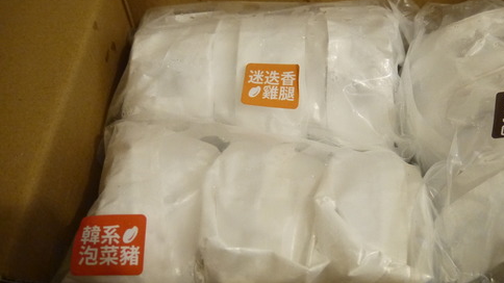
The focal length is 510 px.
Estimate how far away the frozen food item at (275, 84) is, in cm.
30.3
